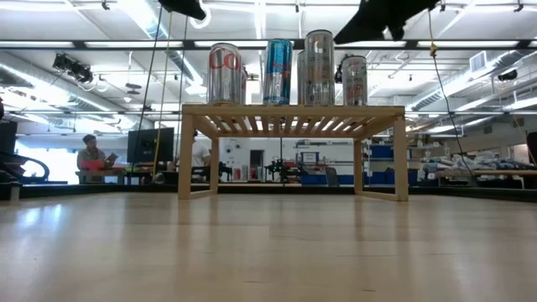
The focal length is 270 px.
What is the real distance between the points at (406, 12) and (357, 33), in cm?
7.0
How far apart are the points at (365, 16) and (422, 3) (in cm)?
7.6
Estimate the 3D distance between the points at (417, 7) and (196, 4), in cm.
32.1
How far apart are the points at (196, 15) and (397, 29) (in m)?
0.347
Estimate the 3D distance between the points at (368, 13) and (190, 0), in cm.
26.8
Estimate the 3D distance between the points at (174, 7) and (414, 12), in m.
0.356
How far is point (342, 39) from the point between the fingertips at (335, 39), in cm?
1.8
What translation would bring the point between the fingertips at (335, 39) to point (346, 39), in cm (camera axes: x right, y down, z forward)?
1.4, 0.7, -2.0
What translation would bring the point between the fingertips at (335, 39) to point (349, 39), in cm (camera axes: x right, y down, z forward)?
1.9, 0.7, -1.7
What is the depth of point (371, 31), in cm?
40.9
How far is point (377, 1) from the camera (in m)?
0.338
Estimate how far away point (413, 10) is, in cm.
38.8
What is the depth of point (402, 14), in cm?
38.5
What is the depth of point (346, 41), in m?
0.455
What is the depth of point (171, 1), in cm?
42.4
